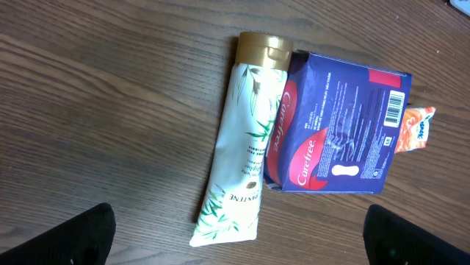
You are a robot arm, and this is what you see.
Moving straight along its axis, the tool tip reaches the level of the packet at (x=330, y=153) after 111 mm.
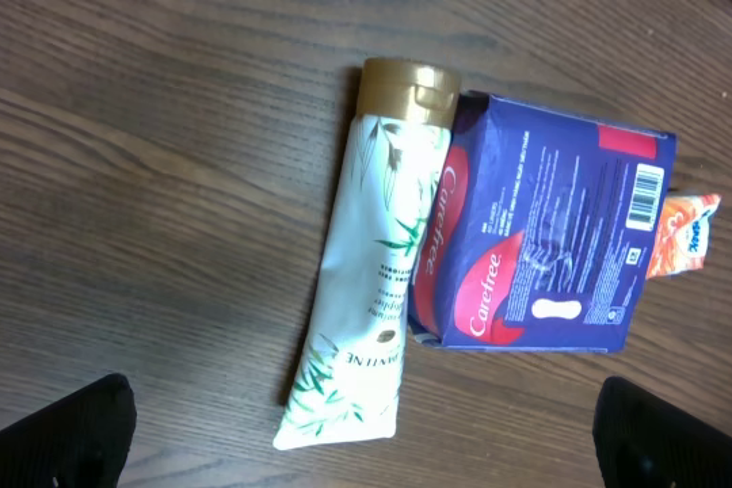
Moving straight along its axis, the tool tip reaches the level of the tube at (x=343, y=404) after 103 mm.
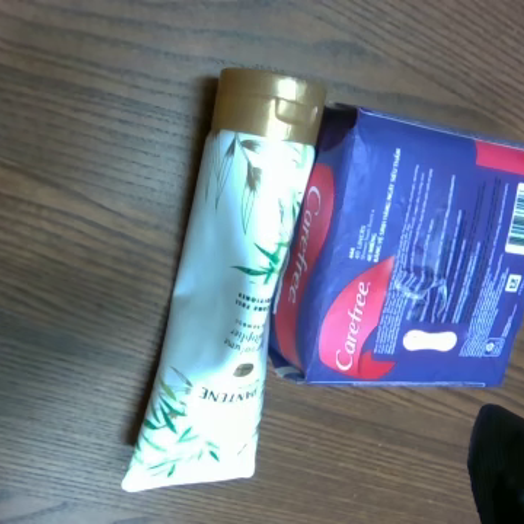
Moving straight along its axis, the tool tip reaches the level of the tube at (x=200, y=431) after 98 mm.
